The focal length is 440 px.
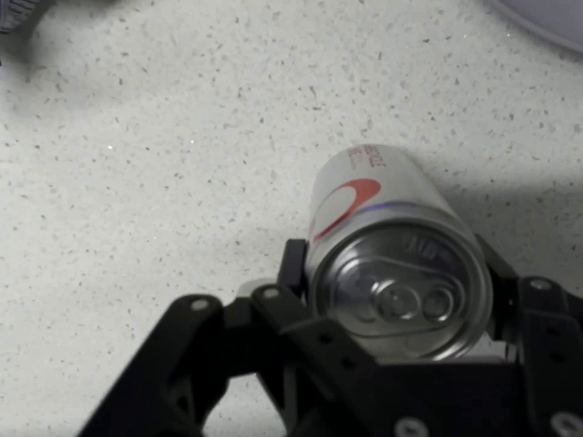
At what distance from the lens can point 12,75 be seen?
0.234 metres

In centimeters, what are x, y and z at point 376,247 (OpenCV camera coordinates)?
(2.6, 0.9, 13.6)

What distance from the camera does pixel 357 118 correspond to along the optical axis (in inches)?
8.65

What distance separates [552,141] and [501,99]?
0.033 metres

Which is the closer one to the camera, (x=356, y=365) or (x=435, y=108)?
(x=356, y=365)

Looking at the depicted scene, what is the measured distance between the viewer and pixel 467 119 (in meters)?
0.213

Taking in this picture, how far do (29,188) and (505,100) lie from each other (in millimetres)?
260

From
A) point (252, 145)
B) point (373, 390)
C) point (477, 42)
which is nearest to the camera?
point (373, 390)

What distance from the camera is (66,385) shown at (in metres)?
0.309

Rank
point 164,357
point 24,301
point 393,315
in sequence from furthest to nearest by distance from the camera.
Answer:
1. point 24,301
2. point 393,315
3. point 164,357

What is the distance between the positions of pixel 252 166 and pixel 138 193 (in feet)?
0.224

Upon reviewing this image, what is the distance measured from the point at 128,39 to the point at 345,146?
0.120 meters

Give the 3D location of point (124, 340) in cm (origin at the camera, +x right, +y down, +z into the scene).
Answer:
(-10.8, 7.8, 28.9)

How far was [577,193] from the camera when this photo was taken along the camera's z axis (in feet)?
0.718

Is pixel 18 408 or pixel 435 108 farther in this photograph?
pixel 18 408

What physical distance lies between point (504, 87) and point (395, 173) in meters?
0.080

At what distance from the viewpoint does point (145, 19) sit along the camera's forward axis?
0.215m

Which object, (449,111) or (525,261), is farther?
(525,261)

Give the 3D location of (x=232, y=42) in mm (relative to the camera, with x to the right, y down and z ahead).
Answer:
(-28, -85, 214)

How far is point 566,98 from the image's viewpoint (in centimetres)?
20.4

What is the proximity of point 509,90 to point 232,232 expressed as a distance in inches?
6.25

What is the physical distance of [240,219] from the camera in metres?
0.248

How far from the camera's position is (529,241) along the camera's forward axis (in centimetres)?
23.1
